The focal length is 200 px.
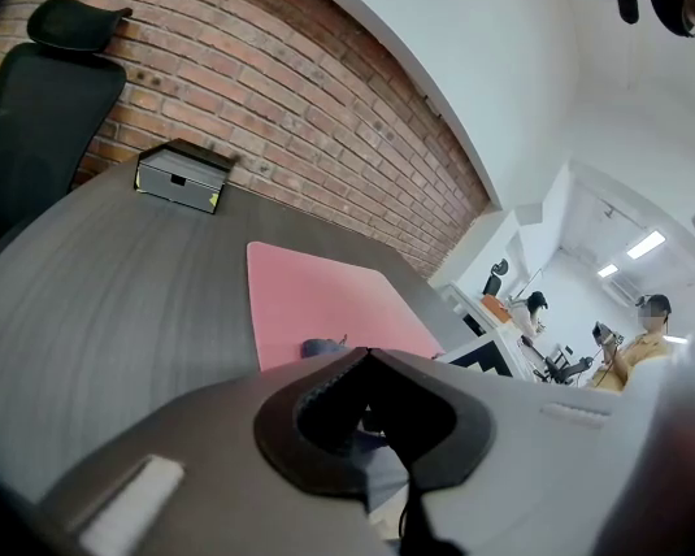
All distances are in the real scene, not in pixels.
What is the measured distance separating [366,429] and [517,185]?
1631 mm

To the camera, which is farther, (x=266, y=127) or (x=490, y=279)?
(x=490, y=279)

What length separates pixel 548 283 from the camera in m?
3.072

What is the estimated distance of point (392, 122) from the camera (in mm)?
623

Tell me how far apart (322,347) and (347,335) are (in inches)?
4.48

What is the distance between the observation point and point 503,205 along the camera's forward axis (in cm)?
108.5

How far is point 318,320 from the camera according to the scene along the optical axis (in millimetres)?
345

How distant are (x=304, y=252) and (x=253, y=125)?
0.444 metres

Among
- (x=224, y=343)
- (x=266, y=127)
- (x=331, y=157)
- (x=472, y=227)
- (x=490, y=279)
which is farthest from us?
(x=490, y=279)

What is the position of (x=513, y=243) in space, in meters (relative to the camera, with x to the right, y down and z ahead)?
(1.831, -0.343, 1.706)

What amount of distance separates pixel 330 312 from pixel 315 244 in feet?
0.872

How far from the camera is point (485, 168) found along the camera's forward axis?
2.591 ft

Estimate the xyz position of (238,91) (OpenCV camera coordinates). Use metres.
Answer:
(-0.340, -0.532, 0.391)

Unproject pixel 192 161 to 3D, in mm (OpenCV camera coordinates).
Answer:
(-406, -284, 386)

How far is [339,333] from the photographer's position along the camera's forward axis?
0.347 m

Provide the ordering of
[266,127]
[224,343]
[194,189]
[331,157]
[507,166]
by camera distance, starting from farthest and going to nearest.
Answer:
[507,166] → [331,157] → [266,127] → [194,189] → [224,343]

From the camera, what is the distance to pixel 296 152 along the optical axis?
0.590 m

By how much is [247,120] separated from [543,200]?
1740mm

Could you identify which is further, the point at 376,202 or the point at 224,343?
the point at 376,202

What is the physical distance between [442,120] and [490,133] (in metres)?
0.255

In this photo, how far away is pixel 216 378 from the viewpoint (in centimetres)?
18.6

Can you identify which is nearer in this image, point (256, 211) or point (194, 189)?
point (194, 189)

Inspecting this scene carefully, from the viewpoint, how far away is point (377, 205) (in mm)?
873
